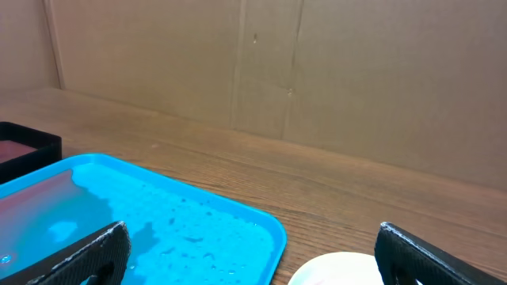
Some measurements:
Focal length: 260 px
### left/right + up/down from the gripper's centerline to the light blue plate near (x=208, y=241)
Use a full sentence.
Relative to where the gripper currently aims, the light blue plate lies 5.6 centimeters to the left and 18.3 centimeters down.

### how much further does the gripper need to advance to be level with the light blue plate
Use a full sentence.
The gripper's remaining advance to be level with the light blue plate is 17.5 centimeters.

